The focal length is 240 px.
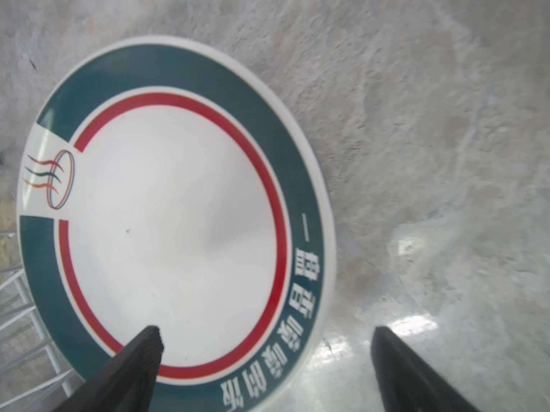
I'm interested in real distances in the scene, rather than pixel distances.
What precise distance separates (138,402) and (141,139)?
0.356ft

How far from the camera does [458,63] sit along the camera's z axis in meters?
0.12

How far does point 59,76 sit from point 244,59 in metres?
0.15

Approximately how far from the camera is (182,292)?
0.436 feet

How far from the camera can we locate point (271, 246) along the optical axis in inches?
4.54

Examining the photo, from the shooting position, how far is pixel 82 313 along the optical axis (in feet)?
0.48

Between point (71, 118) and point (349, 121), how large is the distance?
15.0 cm

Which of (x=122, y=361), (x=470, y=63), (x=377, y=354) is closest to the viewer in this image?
(x=122, y=361)

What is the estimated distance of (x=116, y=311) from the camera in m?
0.14

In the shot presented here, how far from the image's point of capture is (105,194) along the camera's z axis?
137 millimetres

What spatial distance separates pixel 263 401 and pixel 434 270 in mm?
103

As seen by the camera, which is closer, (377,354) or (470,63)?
(377,354)

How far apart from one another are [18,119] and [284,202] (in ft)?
0.77

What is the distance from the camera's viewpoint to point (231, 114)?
10.9cm

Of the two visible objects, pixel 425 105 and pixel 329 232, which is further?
pixel 425 105

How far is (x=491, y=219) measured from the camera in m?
0.12

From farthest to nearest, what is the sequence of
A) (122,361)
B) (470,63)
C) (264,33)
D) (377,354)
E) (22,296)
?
(22,296), (264,33), (470,63), (377,354), (122,361)

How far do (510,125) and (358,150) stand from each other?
6.5 centimetres

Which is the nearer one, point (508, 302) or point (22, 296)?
point (508, 302)

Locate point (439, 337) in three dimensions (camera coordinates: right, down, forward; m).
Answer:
(0.086, 0.065, 0.132)

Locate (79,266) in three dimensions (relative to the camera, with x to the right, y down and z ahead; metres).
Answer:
(-0.120, 0.035, 0.145)

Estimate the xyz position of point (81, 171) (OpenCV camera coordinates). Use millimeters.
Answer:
(-113, -19, 137)

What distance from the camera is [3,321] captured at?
21.9 centimetres
